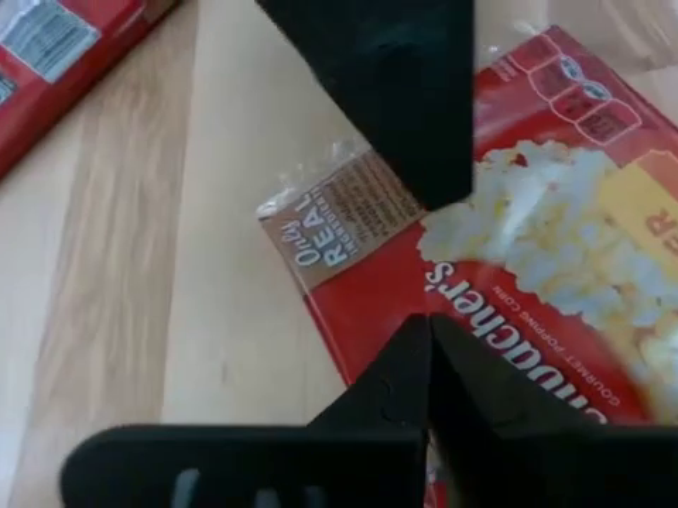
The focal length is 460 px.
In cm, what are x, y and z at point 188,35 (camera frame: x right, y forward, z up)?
(-5.8, 18.5, 8.5)

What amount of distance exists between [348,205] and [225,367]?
5.6 cm

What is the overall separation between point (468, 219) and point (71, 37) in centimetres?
16.9

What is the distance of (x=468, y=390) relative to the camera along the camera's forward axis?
0.224ft

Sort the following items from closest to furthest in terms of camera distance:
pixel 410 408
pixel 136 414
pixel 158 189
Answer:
pixel 410 408 → pixel 136 414 → pixel 158 189

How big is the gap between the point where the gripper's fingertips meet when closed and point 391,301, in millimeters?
12

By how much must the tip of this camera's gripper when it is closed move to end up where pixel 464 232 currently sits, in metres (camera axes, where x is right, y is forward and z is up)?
(0.009, 0.003, 0.025)

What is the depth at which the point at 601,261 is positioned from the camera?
98 millimetres

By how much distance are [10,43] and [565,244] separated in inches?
8.52

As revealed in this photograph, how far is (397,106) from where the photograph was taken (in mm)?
86

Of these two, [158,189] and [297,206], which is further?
[158,189]

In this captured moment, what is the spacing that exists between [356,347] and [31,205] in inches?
5.32

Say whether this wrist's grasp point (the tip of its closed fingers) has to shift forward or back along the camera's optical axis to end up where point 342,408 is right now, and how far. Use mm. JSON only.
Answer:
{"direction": "back", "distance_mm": 44}

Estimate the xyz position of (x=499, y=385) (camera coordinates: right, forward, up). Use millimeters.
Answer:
(25, 68, -20)

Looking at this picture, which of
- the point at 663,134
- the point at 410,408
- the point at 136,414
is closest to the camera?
the point at 410,408

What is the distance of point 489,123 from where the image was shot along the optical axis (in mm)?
121

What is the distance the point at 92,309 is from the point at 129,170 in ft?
0.163

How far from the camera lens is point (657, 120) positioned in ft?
0.356

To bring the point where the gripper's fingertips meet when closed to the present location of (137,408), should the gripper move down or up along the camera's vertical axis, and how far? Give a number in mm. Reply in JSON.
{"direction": "down", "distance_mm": 24}

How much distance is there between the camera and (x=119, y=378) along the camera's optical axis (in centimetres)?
13.8

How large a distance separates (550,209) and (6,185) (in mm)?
188

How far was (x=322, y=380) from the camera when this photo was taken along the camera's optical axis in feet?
0.397

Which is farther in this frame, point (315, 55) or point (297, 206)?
point (297, 206)

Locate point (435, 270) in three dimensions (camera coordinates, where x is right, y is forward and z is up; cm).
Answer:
(2.4, 11.0, -0.4)

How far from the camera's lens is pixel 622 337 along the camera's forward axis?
0.298 ft

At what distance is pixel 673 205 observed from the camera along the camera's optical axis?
98mm

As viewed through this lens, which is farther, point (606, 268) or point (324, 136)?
point (324, 136)
